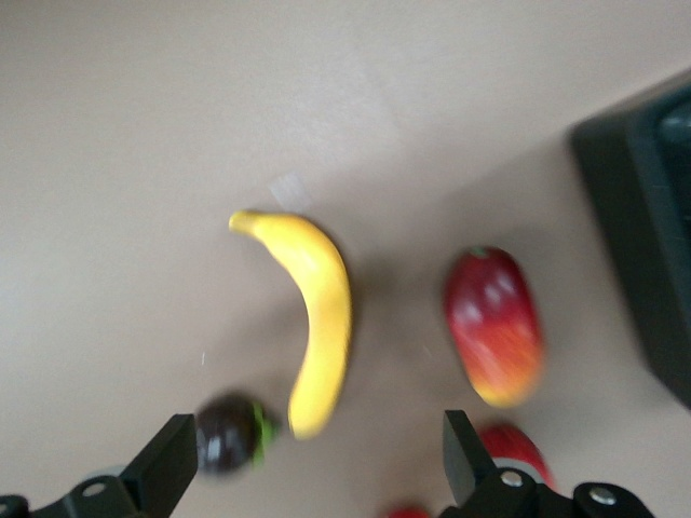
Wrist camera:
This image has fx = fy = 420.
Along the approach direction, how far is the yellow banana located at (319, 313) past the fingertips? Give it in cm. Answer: 15.1
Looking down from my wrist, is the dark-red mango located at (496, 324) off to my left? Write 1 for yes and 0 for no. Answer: 0
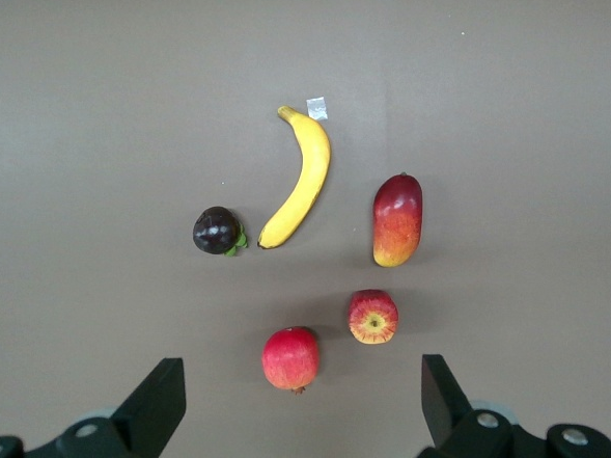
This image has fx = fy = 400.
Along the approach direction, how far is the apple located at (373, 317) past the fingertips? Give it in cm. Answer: 33.5
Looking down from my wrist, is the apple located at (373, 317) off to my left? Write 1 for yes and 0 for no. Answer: 0
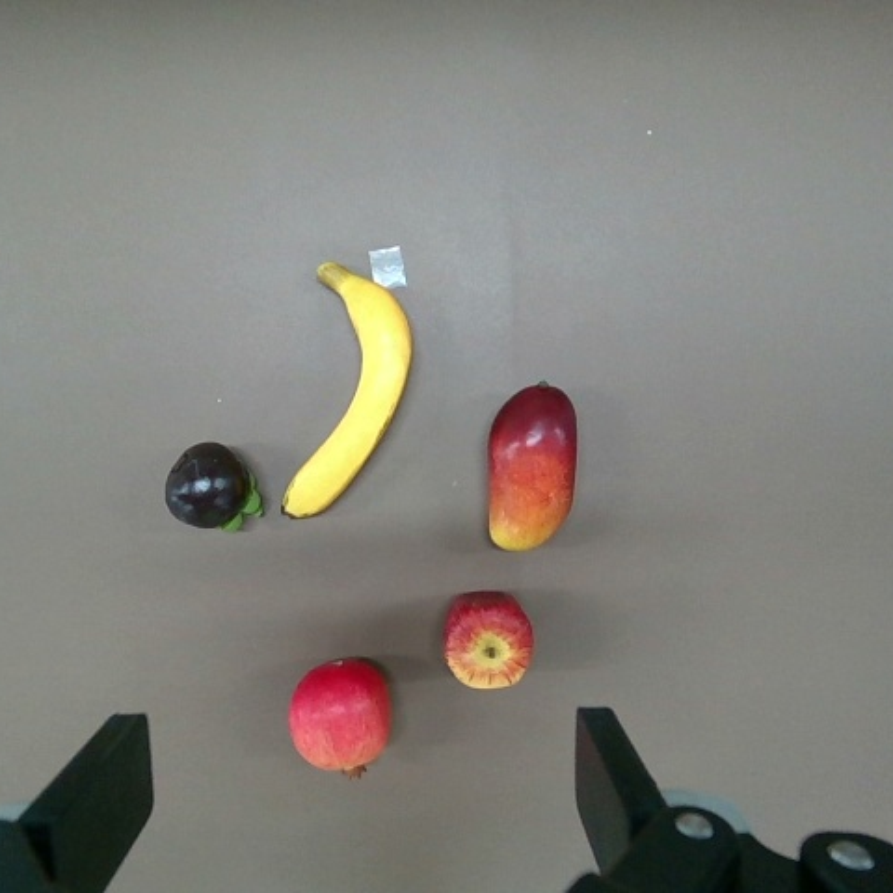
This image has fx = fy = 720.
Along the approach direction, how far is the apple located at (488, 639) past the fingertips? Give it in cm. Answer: 33.6
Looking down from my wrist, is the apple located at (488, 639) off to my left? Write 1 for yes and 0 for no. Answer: 0
